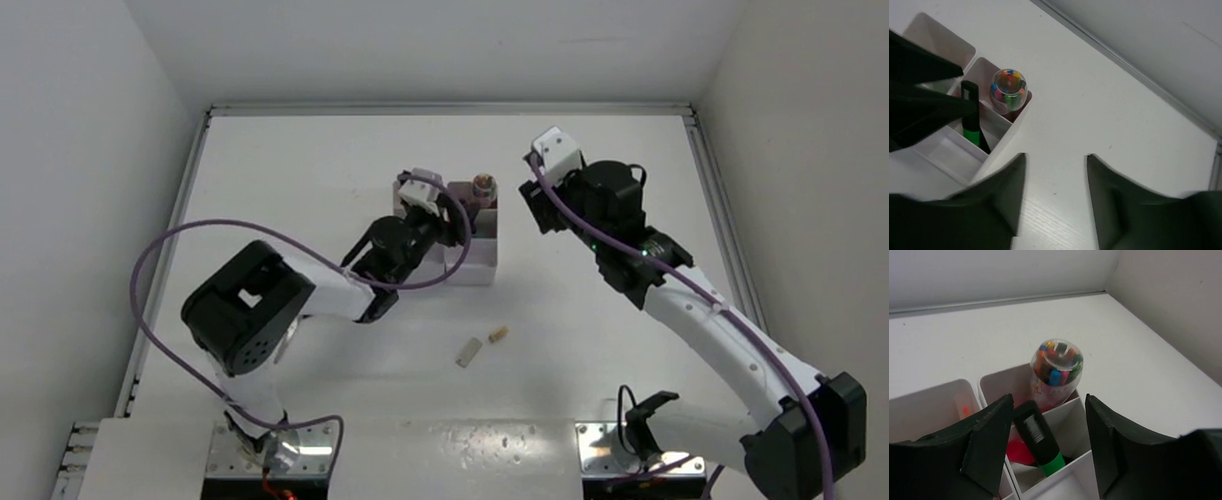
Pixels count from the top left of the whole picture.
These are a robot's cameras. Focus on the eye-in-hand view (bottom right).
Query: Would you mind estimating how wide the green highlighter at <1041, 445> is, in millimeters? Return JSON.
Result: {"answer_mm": 25}
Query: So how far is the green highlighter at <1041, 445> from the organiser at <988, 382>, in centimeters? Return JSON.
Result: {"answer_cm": 7.5}
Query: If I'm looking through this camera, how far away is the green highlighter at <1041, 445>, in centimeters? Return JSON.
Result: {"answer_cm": 18.2}
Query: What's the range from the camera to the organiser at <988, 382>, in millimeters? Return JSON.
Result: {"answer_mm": 190}
